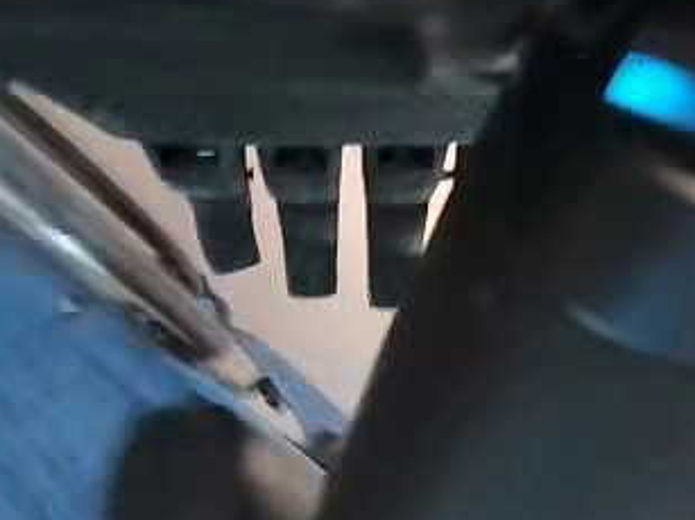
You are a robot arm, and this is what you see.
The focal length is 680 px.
Between the point at [166, 286] and the point at [225, 473], the nearer to the camera turns out to be the point at [225, 473].
The camera sees the point at [243, 258] at a depth of 14.2 centimeters.
Comparing the point at [116, 423] and the point at [66, 134], the more distant object is the point at [66, 134].
The photo places the point at [311, 66] at a depth of 6.0 centimeters.
In camera coordinates, the point at [361, 487] has a depth of 6.0 centimeters.
distance from the point at [243, 258] to the point at [311, 66] is roughly 8.6 centimeters
